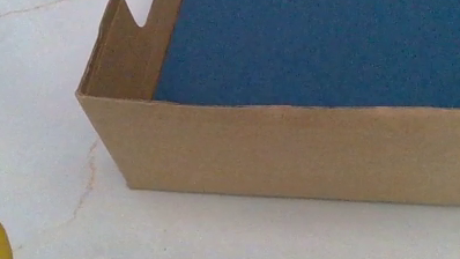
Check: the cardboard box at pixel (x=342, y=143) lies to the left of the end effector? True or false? false
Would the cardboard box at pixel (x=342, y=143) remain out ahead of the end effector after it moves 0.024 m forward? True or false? true
